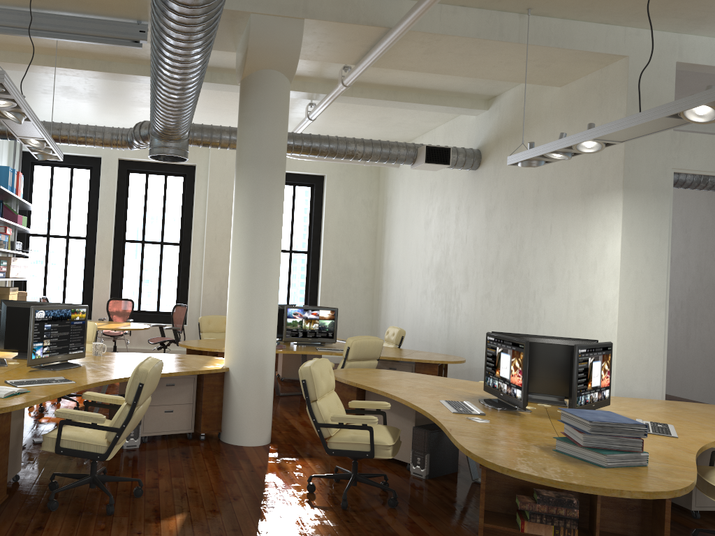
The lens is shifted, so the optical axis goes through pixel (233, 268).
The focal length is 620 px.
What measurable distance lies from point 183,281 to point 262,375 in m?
6.87

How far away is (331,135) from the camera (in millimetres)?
11596

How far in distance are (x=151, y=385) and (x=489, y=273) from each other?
6.16m

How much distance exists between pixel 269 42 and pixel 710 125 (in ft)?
25.6

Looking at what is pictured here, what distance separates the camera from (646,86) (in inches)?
251

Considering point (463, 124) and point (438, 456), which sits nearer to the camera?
point (438, 456)

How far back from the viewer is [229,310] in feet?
20.4

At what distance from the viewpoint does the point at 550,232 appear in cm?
743

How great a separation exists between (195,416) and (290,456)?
3.51 ft

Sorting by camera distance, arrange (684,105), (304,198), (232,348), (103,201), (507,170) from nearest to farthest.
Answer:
(684,105)
(232,348)
(507,170)
(103,201)
(304,198)

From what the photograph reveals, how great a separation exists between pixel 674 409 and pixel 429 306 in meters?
5.36

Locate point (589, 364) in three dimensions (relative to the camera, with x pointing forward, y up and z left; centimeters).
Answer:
(455, -71, -262)

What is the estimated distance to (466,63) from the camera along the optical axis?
6.80 meters

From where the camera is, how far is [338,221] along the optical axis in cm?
1306

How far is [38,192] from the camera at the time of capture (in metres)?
17.8

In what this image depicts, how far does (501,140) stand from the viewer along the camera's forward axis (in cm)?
860

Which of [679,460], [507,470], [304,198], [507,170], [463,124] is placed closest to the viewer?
[507,470]

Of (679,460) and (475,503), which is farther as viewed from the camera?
(475,503)

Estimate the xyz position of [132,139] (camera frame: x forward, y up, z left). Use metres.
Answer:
(8.85, 1.84, 1.45)

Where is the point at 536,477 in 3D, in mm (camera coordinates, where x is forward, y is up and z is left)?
(3012, -1017, -1473)

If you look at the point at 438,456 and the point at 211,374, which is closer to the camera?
the point at 438,456

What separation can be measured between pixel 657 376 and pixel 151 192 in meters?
15.1

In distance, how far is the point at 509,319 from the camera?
8.16 metres
